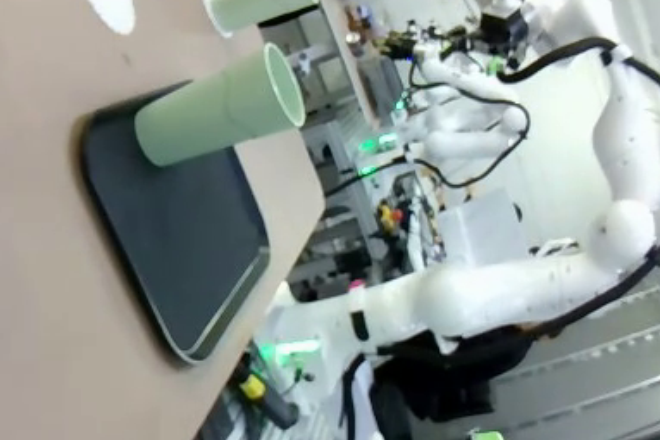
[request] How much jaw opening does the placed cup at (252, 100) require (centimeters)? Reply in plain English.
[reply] I'd estimate 7.0cm.
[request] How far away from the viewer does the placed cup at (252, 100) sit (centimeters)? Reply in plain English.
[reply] The depth is 56.7cm.
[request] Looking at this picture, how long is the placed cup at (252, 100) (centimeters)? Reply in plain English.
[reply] About 17.4cm.
